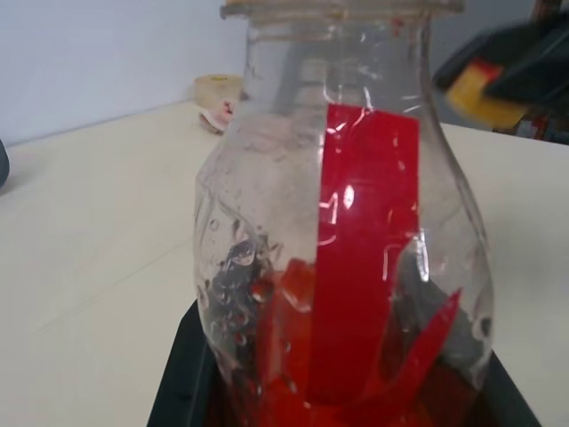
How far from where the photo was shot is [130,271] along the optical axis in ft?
0.988

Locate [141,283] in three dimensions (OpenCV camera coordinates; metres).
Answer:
(-0.118, 0.055, 0.289)

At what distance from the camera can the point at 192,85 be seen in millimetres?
786

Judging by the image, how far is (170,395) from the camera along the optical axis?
0.057 m

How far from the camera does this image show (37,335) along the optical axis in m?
0.244

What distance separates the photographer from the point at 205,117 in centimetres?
59.3

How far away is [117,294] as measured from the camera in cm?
27.7

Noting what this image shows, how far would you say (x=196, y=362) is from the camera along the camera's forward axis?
0.207 feet

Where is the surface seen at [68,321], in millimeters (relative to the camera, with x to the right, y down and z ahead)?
(-157, 77, 254)

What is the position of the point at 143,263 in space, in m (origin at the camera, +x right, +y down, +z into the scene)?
(-0.125, 0.042, 0.310)

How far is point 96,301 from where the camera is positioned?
271 mm

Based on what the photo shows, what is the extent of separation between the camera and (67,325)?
0.252m
